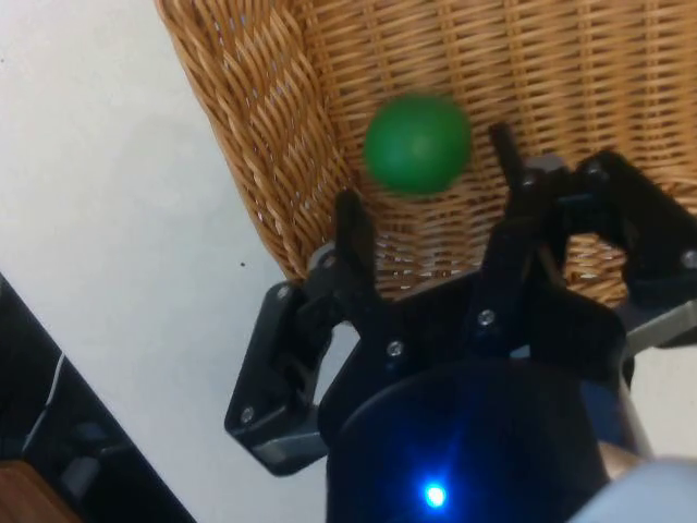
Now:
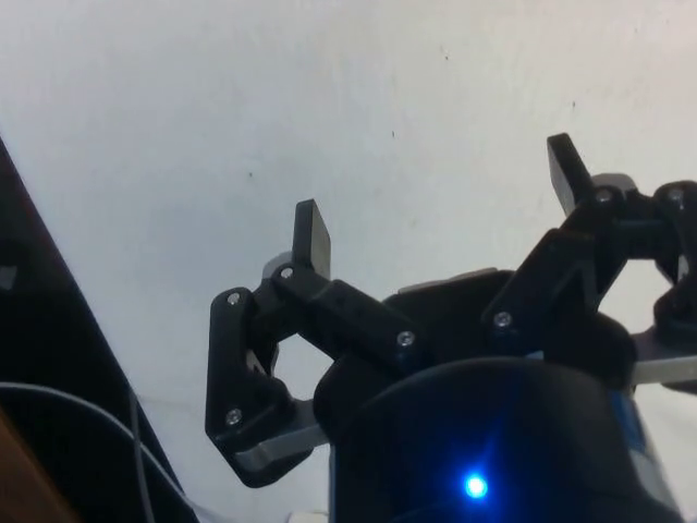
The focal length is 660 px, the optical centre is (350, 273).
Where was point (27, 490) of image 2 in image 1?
out of view
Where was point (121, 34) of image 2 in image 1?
[222, 361]
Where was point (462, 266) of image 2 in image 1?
out of view
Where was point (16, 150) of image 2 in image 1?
[150, 453]
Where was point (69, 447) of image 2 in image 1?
out of view
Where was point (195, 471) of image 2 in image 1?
out of view
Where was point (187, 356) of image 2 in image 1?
out of view
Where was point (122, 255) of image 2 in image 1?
out of view
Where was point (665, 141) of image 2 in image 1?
out of view
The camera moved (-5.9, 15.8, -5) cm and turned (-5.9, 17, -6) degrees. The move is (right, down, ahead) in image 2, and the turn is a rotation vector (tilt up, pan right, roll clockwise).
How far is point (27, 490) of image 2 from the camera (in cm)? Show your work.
In image 1: out of view, so can't triangulate
Depth ≈ 88.5 cm
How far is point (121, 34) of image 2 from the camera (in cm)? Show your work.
In image 1: (222, 361)
Lens distortion: small
With the camera's turn undone = (222, 361) rotated by (5.9, -17, 6) degrees = (-5, 272)
Disparity in y = 272 − 34 = 238 px
Pixels from centre = 272 − 273 = -1 px
Depth = (focal length × move down − pixels from centre × move ahead) ÷ disparity = (660 × 15.8 − (-1) × (-5)) ÷ 238 = (10428 − 5) ÷ 238 = 10423 ÷ 238 = 43.8 cm
